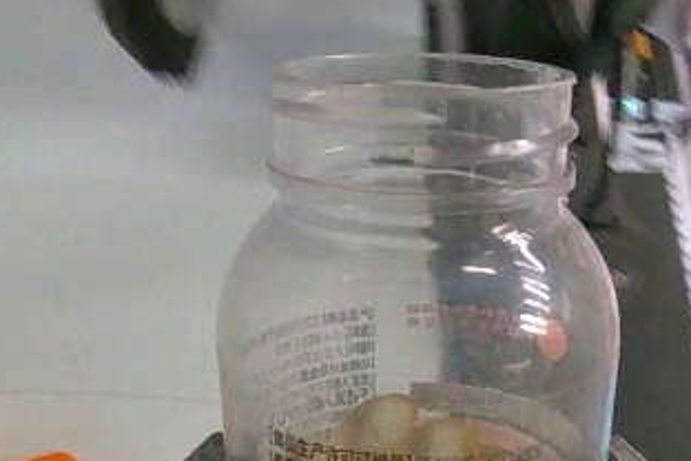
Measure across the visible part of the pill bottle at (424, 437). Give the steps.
Actual size ≈ 4.6 cm
Opposite edges: (227, 437), (607, 437)
Size in pixels = 607 − 227 = 380 px
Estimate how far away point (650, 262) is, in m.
0.488
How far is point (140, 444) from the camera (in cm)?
39.8
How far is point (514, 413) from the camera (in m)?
0.105
